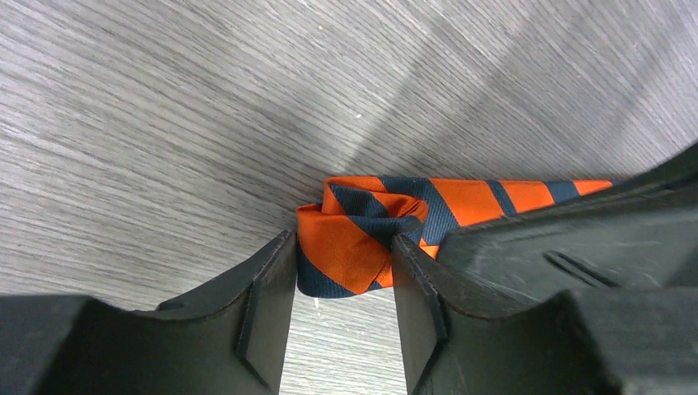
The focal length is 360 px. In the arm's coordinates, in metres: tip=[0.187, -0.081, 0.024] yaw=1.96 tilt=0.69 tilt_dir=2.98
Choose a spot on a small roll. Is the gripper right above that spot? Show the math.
Small roll: at (349, 239)
Going straight down, the gripper lands at: (342, 242)
Error right in the picture ~ -0.002 m
Error up in the picture ~ 0.006 m
Picture right, in the arm's axes = (cos(yaw), sin(yaw)) = (cos(1.96), sin(1.96)) = (-0.379, 0.925)
Picture up, in the arm's axes = (-sin(yaw), cos(yaw)) = (-0.925, -0.379)
Move = error right * picture right + error up * picture up = -0.002 * (-0.379, 0.925) + 0.006 * (-0.925, -0.379) = (-0.005, -0.004) m
Goal = tip + move = (0.187, -0.081) + (-0.005, -0.004) = (0.182, -0.085) m
Length of the move = sqrt((-0.005)**2 + (-0.004)**2) = 0.006 m
Lined up (within 0.02 m)? 0.006 < 0.02, so yes
